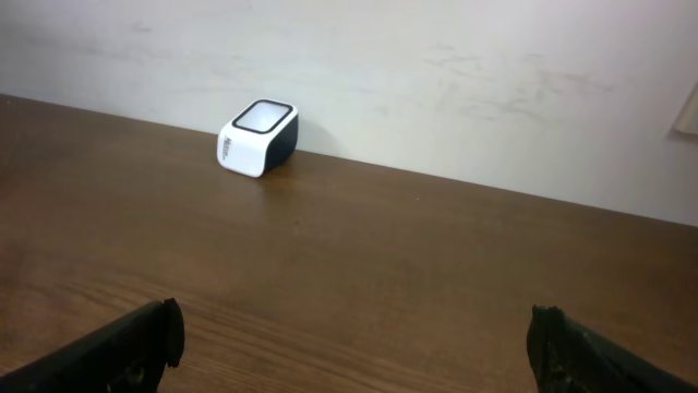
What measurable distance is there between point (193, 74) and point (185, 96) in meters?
0.05

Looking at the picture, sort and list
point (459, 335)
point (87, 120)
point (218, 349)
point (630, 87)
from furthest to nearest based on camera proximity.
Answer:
point (87, 120)
point (630, 87)
point (459, 335)
point (218, 349)

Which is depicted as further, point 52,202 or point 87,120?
point 87,120

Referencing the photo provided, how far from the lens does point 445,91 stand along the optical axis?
0.55 m

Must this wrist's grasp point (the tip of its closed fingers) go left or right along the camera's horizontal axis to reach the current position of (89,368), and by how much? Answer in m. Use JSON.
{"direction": "left", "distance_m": 0.049}

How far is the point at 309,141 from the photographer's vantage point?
0.65 m

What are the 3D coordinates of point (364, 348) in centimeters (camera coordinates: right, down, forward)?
(1.6, 12.8, 29.5)

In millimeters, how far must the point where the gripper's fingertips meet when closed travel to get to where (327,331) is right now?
228

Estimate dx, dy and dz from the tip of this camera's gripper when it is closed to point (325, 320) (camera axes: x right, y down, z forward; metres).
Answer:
(-0.018, 0.077, 0.222)

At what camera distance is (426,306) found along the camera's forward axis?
345 mm

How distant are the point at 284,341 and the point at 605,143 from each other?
53.9 cm

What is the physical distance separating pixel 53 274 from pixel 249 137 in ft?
0.94

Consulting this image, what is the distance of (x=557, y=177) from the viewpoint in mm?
568

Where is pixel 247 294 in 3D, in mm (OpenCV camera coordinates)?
(-94, 94, 334)

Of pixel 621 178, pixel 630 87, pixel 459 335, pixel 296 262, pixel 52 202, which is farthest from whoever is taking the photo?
pixel 621 178

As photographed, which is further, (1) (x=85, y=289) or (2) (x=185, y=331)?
(1) (x=85, y=289)

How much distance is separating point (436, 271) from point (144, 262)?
12.12 inches

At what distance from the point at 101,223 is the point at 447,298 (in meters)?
0.40

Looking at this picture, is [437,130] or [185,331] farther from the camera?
[437,130]

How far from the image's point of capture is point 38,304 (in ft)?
0.99

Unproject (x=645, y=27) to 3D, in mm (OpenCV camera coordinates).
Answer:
(385, -215, 452)

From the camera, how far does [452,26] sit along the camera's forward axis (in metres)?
0.51

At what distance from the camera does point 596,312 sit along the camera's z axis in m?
0.36

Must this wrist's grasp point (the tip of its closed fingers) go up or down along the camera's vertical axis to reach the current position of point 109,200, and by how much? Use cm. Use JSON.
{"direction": "up", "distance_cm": 2.8}

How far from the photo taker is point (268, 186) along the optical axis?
528 mm

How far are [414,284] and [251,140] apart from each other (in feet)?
1.03

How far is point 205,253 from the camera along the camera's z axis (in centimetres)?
37.9
